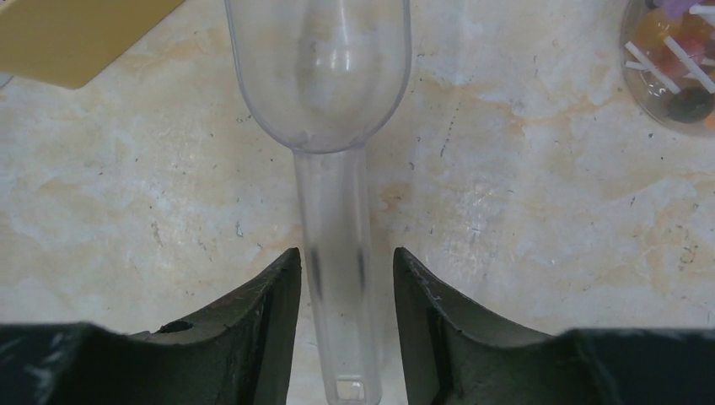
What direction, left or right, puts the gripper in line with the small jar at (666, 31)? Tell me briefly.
For alignment with the small jar at (666, 31), the direction of travel is right.
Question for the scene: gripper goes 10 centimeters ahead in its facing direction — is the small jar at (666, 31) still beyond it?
nope
